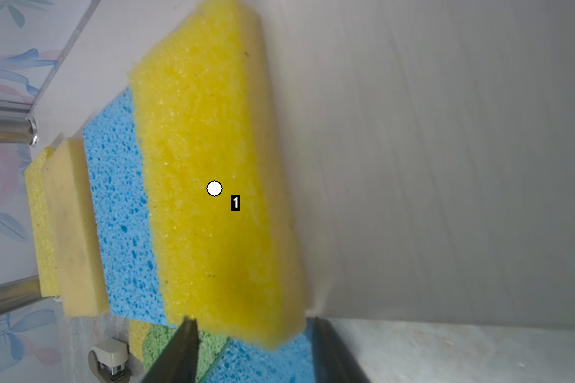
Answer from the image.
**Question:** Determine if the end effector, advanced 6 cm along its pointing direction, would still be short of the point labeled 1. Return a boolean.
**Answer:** False

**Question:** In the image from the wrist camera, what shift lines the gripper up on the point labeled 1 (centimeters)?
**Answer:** Left by 1.3 cm; up by 3.9 cm

